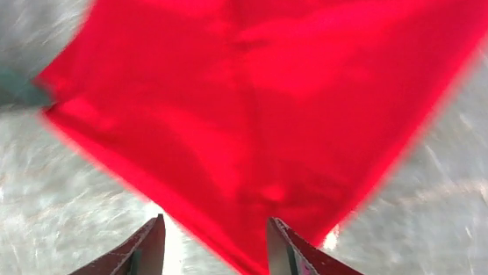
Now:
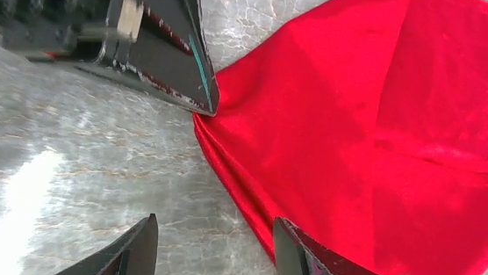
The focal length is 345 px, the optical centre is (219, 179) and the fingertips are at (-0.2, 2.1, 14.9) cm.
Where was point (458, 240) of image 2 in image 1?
[371, 113]
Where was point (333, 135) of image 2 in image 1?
[191, 61]
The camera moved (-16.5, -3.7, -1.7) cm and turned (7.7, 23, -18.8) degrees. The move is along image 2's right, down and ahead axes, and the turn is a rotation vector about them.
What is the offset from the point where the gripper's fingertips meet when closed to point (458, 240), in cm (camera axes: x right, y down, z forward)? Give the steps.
In image 1: (371, 113)
Lens distortion: small
Corrected for the turn = (371, 113) rotated by (-7.7, -23, 18.8) degrees = (229, 189)
Disparity in x = 229 - 458 = -229 px
Pixels from centre = 229 - 219 = 10 px
Depth = (focal length · move right - pixels from centre · move ahead) / disparity = (345 · (-16.5) - 10 · (-1.7)) / (-229) = (-5692.5 - (-17)) / (-229) = -5675.5 / (-229) = 24.8 cm
Right of the camera ≈ 17.4 cm
Down from the camera ≈ 4.5 cm
From the fingertips = (right, down, depth) - fingertips = (17.4, 4.5, 24.8) - (-0.2, 2.1, 14.9) = (17.6, 2.4, 9.9) cm
Is that point where the fingertips would close? no
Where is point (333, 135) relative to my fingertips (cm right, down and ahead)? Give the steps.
In image 1: (191, 61)
Lens distortion: small
Corrected for the turn = (191, 61) rotated by (-7.7, -23, 18.8) degrees = (82, 75)
Disparity in x = 82 - 333 = -251 px
Pixels from centre = 82 - 219 = -137 px
Depth = (focal length · move right - pixels from centre · move ahead) / disparity = (345 · (-16.5) - (-137) · (-1.7)) / (-251) = (-5692.5 - 232.9) / (-251) = -5925.4 / (-251) = 23.6 cm
Right of the camera = (x - centre x) · depth / focal length = (333 - 219) · 23.6 / 345 = 7.8 cm
Down from the camera = (y - centre y) · depth / focal length = (135 - 179) · 23.6 / 345 = -3.0 cm
From the fingertips = (right, down, depth) - fingertips = (7.8, -3.0, 23.6) - (-0.2, 2.1, 14.9) = (8.0, -5.1, 8.7) cm
Is that point where the fingertips would close? no
